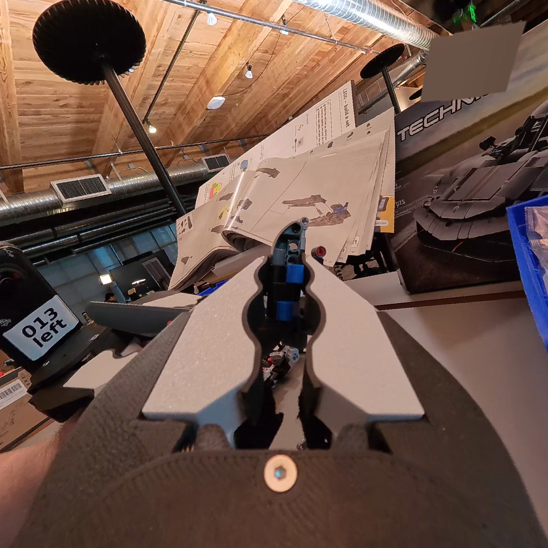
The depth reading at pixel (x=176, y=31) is 130.3 inches.
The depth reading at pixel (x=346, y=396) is 2.6 inches.
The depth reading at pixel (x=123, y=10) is 42.8 inches.
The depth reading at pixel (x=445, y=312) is 14.0 inches.
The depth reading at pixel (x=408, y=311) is 15.9 inches.
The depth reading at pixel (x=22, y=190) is 167.5 inches.
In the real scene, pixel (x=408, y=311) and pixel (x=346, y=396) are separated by 15.3 inches, point to point.
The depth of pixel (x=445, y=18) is 172.1 inches.
